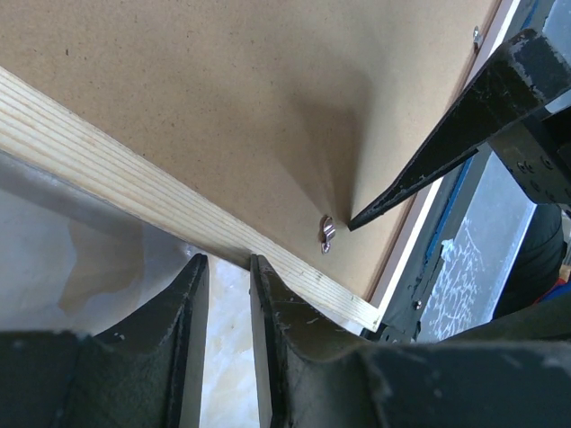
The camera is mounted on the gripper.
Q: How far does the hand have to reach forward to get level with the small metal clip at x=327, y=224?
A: The small metal clip at x=327, y=224: 1.8 inches.
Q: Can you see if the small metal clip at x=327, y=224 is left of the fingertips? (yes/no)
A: no
